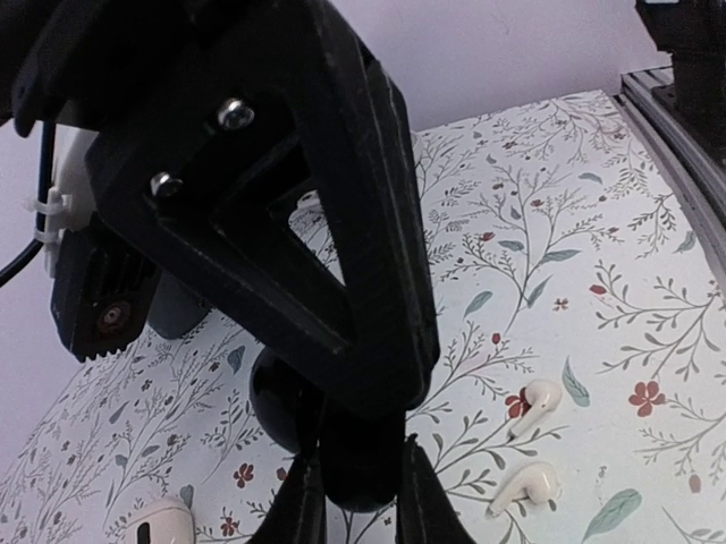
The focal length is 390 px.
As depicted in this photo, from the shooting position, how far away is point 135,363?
39.5 centimetres

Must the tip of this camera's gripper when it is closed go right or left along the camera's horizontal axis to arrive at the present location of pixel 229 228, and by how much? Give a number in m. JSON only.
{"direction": "left", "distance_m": 0.030}

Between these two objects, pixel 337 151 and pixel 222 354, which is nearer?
pixel 337 151

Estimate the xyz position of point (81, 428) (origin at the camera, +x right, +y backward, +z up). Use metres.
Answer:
(-0.314, -0.332, -0.183)

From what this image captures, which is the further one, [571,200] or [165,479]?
[571,200]

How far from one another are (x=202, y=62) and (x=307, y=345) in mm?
59

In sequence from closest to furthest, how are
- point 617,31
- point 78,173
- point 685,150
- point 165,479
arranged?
point 78,173, point 165,479, point 685,150, point 617,31

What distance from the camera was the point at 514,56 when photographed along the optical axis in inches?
19.58

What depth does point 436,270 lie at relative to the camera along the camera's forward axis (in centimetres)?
29.2

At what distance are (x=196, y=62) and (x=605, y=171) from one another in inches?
13.32

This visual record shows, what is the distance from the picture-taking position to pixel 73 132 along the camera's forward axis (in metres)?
0.088

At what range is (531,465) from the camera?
5.49 inches

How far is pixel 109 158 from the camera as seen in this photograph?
2.83 inches

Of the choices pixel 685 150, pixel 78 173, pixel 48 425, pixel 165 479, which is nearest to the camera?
pixel 78 173

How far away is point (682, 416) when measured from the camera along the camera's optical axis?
12.2 cm

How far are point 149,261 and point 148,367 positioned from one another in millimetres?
322

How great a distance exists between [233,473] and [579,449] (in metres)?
0.199

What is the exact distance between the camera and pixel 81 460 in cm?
28.5

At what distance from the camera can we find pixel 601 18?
0.413 meters

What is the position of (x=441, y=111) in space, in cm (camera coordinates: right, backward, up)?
(13.4, -59.0, 25.5)

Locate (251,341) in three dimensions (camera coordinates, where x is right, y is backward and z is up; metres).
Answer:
(-0.095, -0.324, -0.065)

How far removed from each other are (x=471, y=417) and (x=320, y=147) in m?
0.165

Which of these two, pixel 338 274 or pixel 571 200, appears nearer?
pixel 571 200

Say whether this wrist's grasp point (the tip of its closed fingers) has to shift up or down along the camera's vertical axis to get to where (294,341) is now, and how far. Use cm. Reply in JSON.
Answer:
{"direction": "up", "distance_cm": 3.7}

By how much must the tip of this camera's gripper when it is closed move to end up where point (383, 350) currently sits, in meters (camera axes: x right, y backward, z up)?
(0.004, 0.022, 0.036)

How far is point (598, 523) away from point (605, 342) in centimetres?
9.5

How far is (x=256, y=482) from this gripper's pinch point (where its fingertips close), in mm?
146
